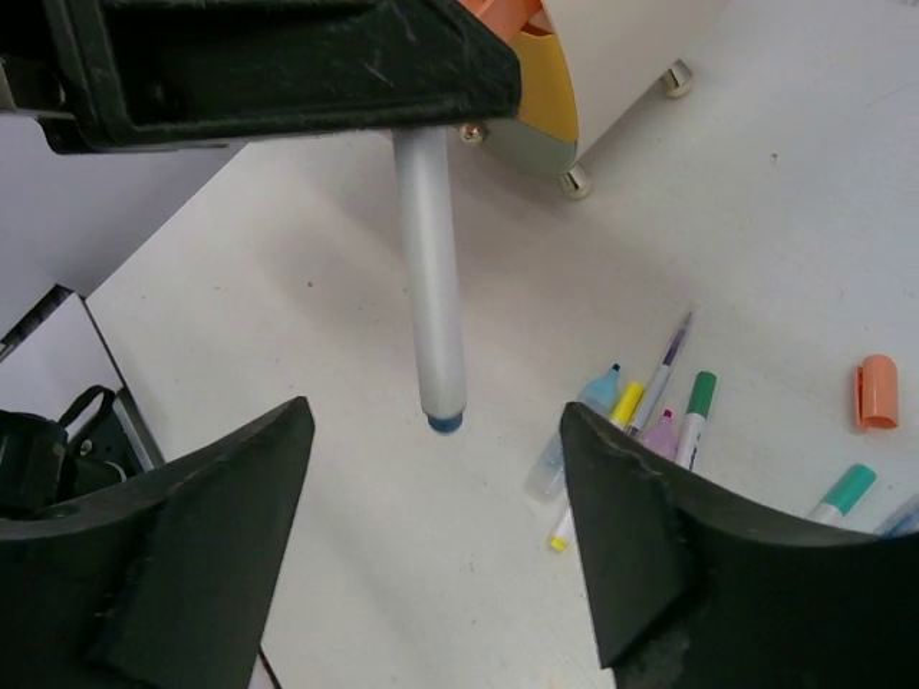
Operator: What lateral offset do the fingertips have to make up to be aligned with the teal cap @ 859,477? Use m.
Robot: right: 0.233
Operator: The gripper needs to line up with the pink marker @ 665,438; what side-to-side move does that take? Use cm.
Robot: right: 13.8
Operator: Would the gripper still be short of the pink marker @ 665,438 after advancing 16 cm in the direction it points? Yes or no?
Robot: no
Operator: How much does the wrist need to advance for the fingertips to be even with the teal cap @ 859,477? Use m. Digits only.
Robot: 0.065
